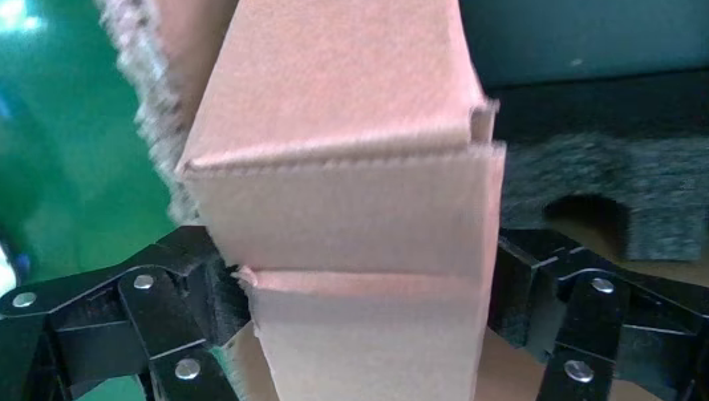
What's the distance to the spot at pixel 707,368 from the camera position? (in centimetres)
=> 10.8 cm
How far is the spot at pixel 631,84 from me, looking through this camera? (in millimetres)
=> 354 mm
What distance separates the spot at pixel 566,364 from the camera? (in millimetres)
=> 95 mm
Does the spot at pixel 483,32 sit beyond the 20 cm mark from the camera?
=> yes
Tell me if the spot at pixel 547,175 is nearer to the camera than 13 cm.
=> no
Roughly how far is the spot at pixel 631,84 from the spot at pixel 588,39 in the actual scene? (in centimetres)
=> 3.9 cm
